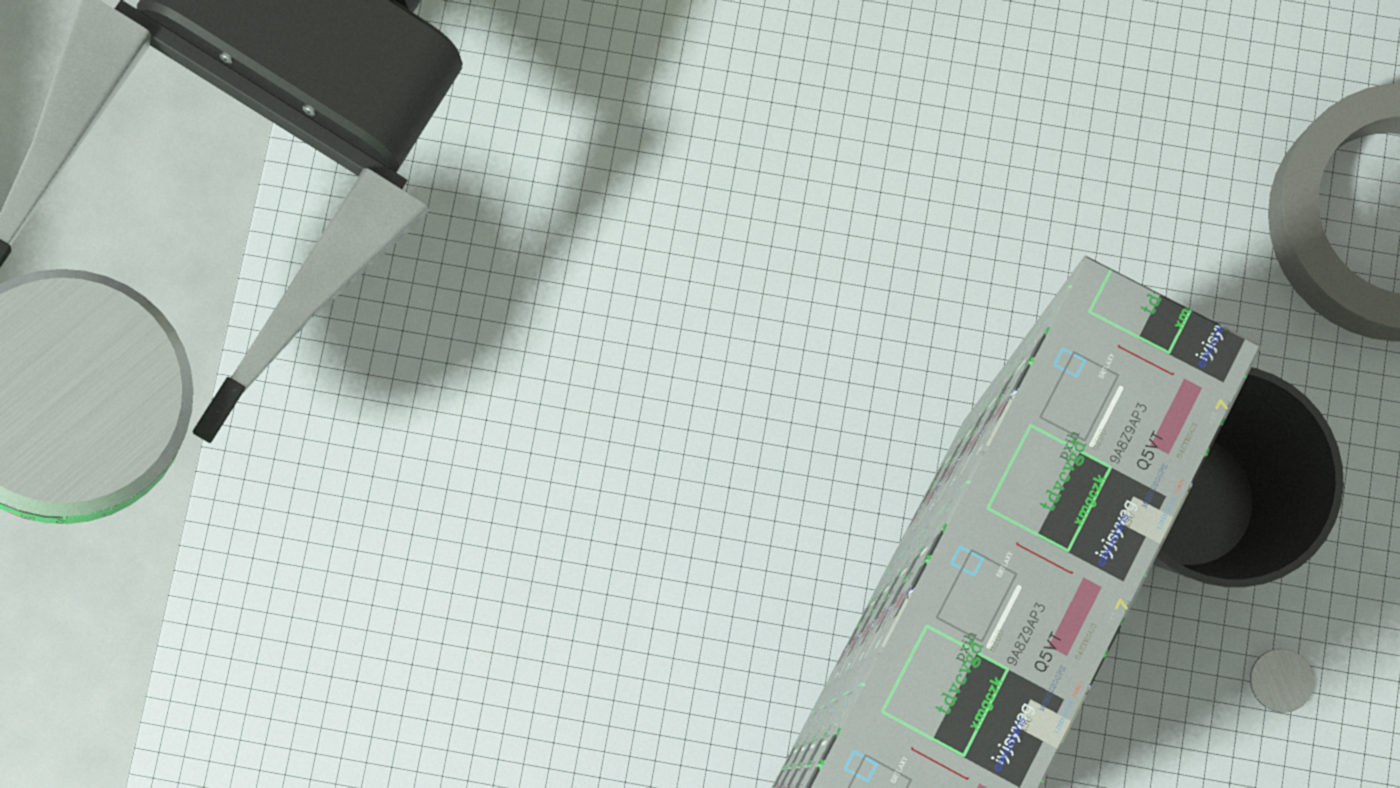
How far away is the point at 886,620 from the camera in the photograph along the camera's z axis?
61.7cm

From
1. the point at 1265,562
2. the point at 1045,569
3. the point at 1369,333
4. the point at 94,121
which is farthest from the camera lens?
the point at 1369,333

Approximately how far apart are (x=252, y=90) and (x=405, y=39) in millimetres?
58

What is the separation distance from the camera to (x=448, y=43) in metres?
0.765

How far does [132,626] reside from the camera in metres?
1.665

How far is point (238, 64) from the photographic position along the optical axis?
2.443 ft

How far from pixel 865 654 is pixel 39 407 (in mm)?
290

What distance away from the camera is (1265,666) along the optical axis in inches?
33.26

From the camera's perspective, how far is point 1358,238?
879mm

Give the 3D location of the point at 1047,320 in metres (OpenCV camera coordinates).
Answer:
(0.101, -0.021, 0.605)

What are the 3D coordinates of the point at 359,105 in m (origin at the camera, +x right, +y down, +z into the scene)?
(-0.122, -0.103, 0.749)

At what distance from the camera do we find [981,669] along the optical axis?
56.7cm

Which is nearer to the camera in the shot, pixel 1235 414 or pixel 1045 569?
pixel 1045 569

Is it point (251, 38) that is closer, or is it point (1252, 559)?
point (251, 38)

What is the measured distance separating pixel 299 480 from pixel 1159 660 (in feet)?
1.177

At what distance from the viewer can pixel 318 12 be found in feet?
2.462

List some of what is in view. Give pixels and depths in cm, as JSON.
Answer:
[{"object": "coin", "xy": [1282, 680], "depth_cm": 84.4}]

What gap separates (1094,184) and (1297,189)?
0.083 meters
